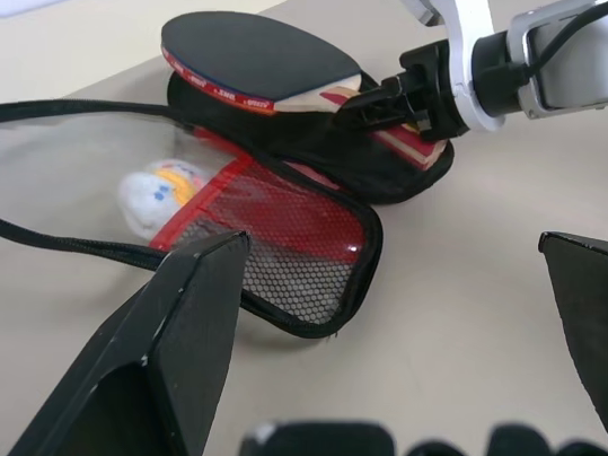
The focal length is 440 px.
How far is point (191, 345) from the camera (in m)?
0.068
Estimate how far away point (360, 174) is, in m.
0.312
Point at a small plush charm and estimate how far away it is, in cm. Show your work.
Pixel: (158, 190)
Endpoints: (126, 220), (184, 161)
Size in pixels = sqrt((184 - 126)**2 + (220 - 161)**2) = 83 px
Physical size ~ 5.2 cm
Distance = focal length * physical size / size in pixels = 440 * 5.2 / 83 = 27.6 cm
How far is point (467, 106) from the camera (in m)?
0.252
